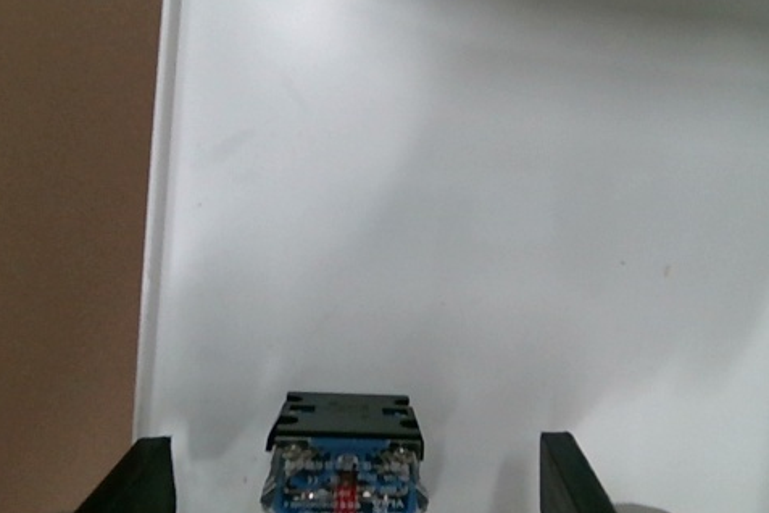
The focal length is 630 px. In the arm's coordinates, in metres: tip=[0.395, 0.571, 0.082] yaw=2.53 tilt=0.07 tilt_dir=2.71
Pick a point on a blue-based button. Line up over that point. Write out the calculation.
Blue-based button: at (344, 499)
Spot straight below the gripper: (357, 447)
Offset right in the image ≈ -0.003 m
Offset up in the image ≈ 0.001 m
Image right, in the arm's axes = (cos(yaw), sin(yaw)) = (cos(2.53), sin(2.53)) = (-0.819, 0.574)
Image up, in the arm's axes = (-sin(yaw), cos(yaw)) = (-0.574, -0.819)
Move = offset right × image right + offset up × image up = -0.003 × (-0.819, 0.574) + 0.001 × (-0.574, -0.819) = (0.002, -0.003) m
New position = tip + move = (0.395, 0.571) + (0.002, -0.003) = (0.397, 0.568) m
Distance to move = √(0.002² + (-0.003)²) = 0.004 m
Lined up already (within 0.02 m)? 0.004 < 0.02, so yes
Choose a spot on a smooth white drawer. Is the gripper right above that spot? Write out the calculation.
Smooth white drawer: at (524, 236)
Spot straight below the gripper: (357, 447)
Offset right in the image ≈ 0.045 m
Offset up in the image ≈ 0.055 m
Image right, in the arm's axes = (cos(yaw), sin(yaw)) = (cos(2.53), sin(2.53)) = (-0.819, 0.574)
Image up, in the arm's axes = (-sin(yaw), cos(yaw)) = (-0.574, -0.819)
Move = offset right × image right + offset up × image up = 0.045 × (-0.819, 0.574) + 0.055 × (-0.574, -0.819) = (-0.068, -0.019) m
New position = tip + move = (0.395, 0.571) + (-0.068, -0.019) = (0.327, 0.552) m
Distance to move = √((-0.068)² + (-0.019)²) = 0.071 m
Lined up (within 0.02 m)? 0.071 ≥ 0.02, so no
